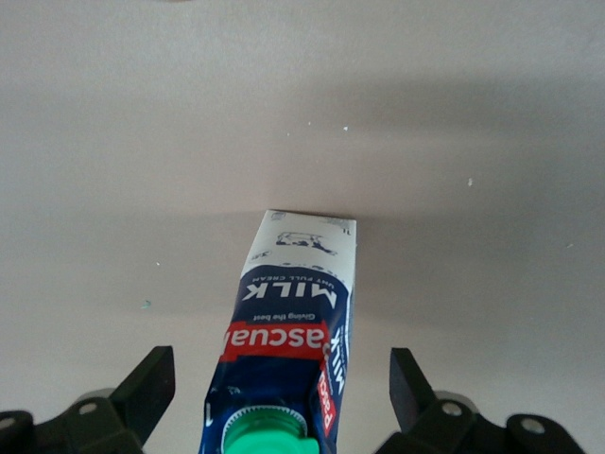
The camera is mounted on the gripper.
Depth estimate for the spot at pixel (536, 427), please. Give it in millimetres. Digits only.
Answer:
95
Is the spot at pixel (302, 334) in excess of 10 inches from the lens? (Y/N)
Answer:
N
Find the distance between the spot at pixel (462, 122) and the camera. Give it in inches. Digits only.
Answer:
10.3
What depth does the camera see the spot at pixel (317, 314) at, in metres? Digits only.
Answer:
0.170
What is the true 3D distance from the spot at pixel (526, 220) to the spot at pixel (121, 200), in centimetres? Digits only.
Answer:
33.3
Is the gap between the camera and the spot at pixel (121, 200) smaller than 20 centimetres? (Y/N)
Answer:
N
